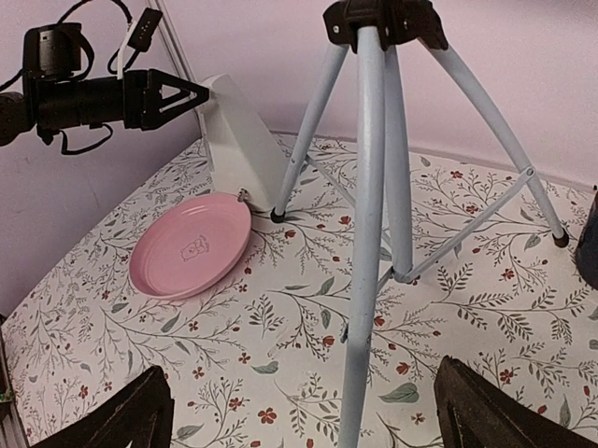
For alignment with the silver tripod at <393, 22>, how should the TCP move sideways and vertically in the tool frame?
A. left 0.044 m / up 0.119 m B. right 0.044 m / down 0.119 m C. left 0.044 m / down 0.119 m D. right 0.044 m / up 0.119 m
D
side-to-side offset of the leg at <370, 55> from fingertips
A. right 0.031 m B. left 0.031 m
A
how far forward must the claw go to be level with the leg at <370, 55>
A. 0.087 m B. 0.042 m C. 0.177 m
A
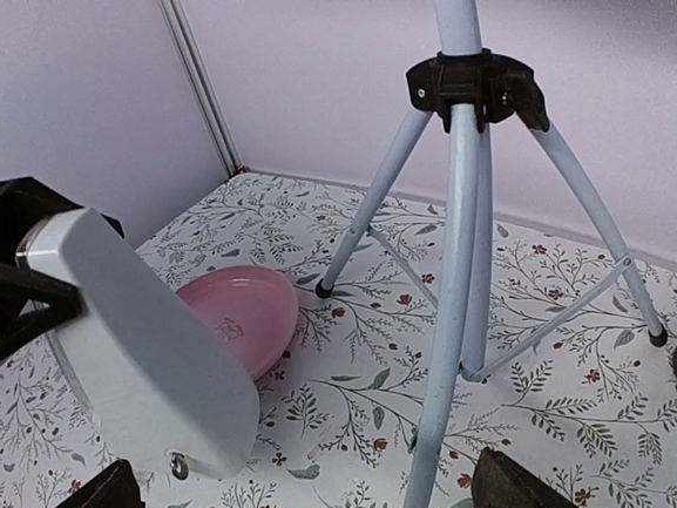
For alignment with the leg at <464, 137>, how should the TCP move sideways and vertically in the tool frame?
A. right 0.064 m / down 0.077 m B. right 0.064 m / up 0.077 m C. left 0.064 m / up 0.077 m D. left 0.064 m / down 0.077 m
B
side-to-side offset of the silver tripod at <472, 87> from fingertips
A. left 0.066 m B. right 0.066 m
B
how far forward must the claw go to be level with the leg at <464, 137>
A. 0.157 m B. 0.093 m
B
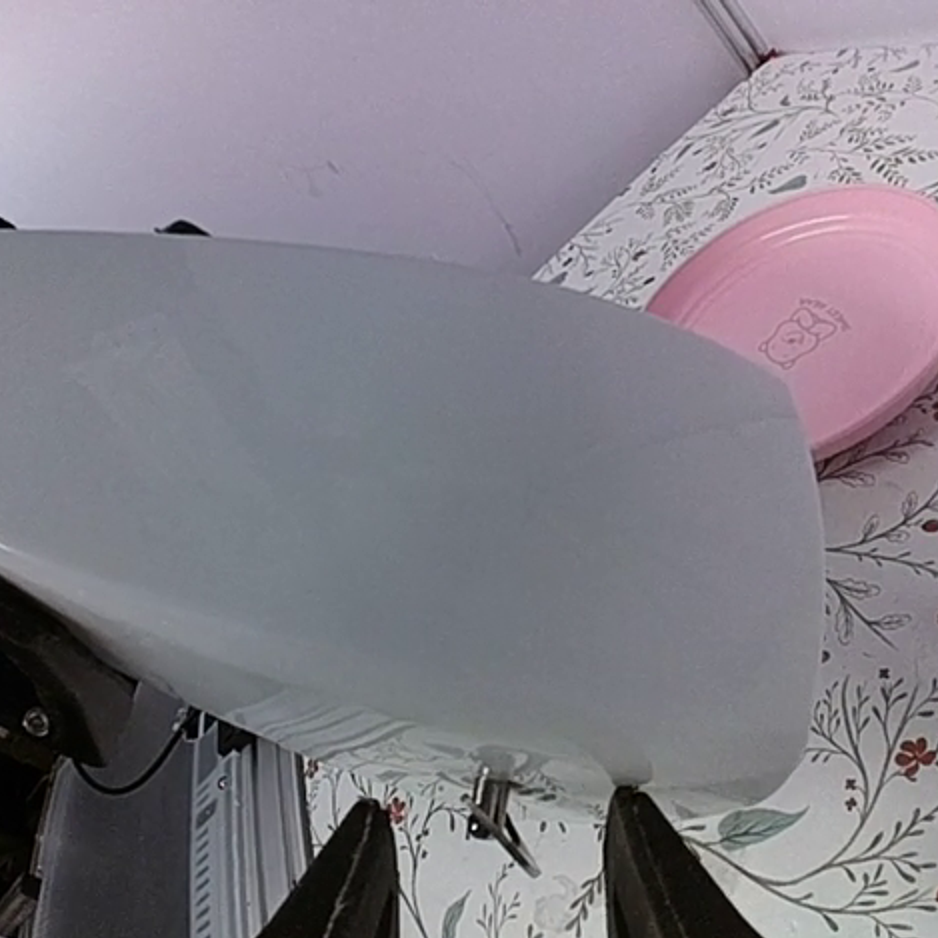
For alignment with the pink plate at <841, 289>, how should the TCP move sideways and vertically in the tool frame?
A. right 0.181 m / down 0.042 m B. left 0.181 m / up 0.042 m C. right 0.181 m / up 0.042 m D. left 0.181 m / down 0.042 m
C
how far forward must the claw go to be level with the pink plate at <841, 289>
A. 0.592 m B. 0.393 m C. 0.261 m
C
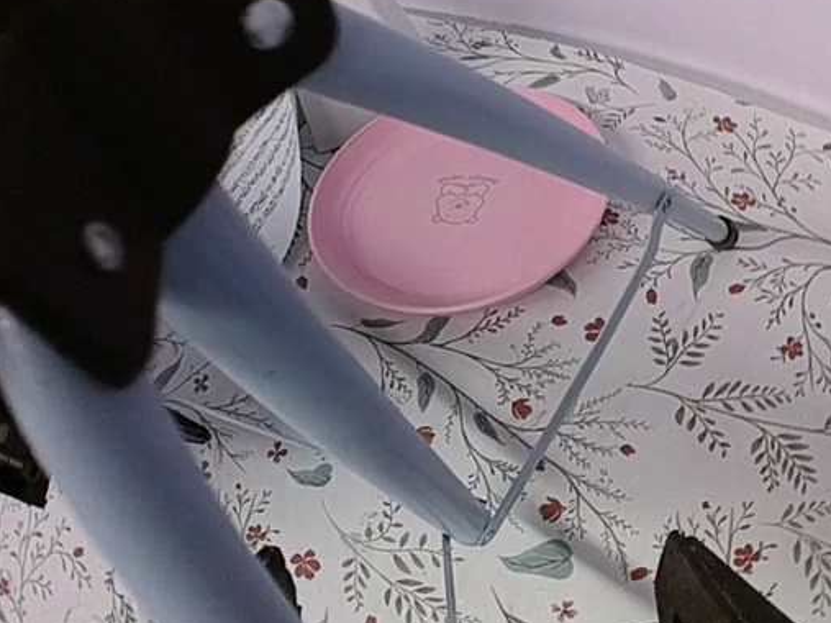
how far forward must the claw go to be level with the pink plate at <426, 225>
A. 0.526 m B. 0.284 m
B
